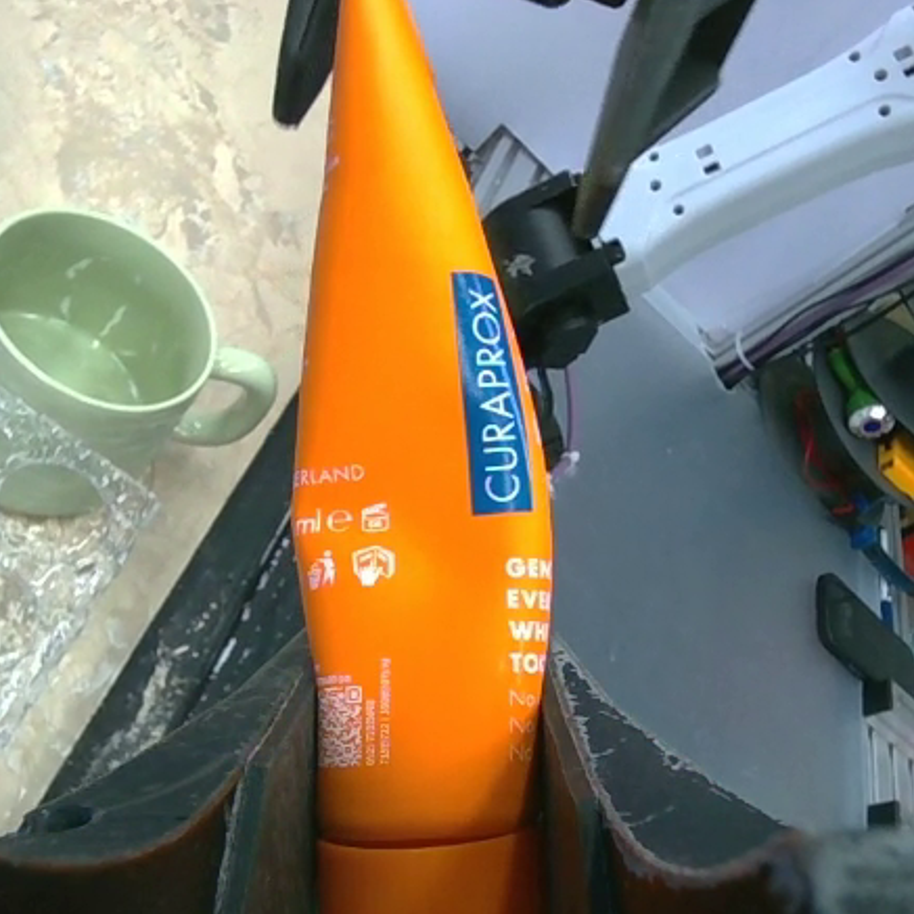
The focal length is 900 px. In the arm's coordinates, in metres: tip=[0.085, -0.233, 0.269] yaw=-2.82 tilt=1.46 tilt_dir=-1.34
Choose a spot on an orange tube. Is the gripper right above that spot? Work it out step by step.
Orange tube: at (421, 486)
Going straight down, the gripper lands at: (4, 881)
Gap right in the picture ~ -0.028 m (measured parallel to the ground, though from here the point appears right of the landing spot)
Gap up in the picture ~ 0.002 m
Picture right, in the arm's axes = (cos(yaw), sin(yaw)) = (cos(-2.82), sin(-2.82)) = (-0.949, -0.316)
Picture up, in the arm's axes = (-sin(yaw), cos(yaw)) = (0.316, -0.949)
Move = gap right * picture right + gap up * picture up = -0.028 * (-0.949, -0.316) + 0.002 * (0.316, -0.949) = (0.027, 0.007) m
Goal = tip + move = (0.085, -0.233) + (0.027, 0.007) = (0.112, -0.226) m
Length of the move = sqrt(0.027**2 + 0.007**2) = 0.028 m
Lined up (within 0.02 m)? 0.028 >= 0.02, so no
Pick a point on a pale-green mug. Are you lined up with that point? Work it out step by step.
Pale-green mug: at (78, 323)
Going straight down, the gripper lands at: (4, 881)
Gap right in the picture ~ -0.041 m (measured parallel to the ground, though from here the point appears right of the landing spot)
Gap up in the picture ~ 0.217 m
Picture right, in the arm's axes = (cos(yaw), sin(yaw)) = (cos(-2.82), sin(-2.82)) = (-0.949, -0.316)
Picture up, in the arm's axes = (-sin(yaw), cos(yaw)) = (0.316, -0.949)
Move = gap right * picture right + gap up * picture up = -0.041 * (-0.949, -0.316) + 0.217 * (0.316, -0.949) = (0.107, -0.193) m
Goal = tip + move = (0.085, -0.233) + (0.107, -0.193) = (0.192, -0.426) m
Length of the move = sqrt(0.107**2 + (-0.193)**2) = 0.221 m
Lined up (within 0.02 m)? 0.221 >= 0.02, so no
